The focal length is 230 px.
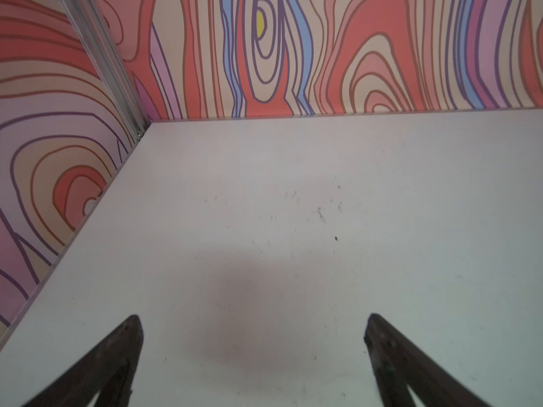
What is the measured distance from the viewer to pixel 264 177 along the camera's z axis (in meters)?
0.33

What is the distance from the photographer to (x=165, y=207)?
0.979 ft

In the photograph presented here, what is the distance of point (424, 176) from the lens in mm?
314

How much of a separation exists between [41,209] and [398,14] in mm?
573

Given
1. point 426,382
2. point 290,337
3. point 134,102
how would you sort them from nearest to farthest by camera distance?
point 426,382 → point 290,337 → point 134,102

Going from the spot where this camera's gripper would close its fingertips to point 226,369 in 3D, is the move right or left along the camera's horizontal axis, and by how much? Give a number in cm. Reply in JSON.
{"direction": "left", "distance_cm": 2.9}

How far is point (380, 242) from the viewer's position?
256 mm

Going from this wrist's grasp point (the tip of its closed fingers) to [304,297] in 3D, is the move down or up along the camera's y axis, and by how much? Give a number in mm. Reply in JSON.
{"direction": "down", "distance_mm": 35}

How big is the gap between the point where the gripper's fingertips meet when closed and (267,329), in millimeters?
124

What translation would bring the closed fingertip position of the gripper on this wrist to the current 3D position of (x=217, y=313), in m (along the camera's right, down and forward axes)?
(-0.043, 0.048, 0.119)

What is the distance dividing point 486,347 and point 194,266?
26.1 cm

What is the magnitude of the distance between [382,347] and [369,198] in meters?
0.23

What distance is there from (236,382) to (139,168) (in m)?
0.31

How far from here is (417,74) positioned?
1.320 ft

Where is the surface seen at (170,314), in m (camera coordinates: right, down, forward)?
(-0.098, 0.100, 0.215)

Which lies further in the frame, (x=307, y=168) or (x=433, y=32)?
(x=433, y=32)

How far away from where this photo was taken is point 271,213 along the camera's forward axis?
0.28 metres

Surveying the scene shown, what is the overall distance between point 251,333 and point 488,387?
6.95 inches

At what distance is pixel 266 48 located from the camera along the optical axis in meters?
0.38

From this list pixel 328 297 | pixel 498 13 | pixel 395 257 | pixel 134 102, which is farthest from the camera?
pixel 134 102

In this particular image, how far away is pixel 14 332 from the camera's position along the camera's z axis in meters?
0.21

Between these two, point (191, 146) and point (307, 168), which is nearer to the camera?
point (307, 168)

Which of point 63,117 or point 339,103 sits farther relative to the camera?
point 339,103

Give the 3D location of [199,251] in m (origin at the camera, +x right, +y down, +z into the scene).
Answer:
(-0.083, 0.051, 0.256)

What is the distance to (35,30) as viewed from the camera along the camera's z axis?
27.6 centimetres

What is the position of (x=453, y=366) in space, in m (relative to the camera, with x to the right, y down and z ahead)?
(0.138, 0.117, 0.188)

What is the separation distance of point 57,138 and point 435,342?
0.50 meters
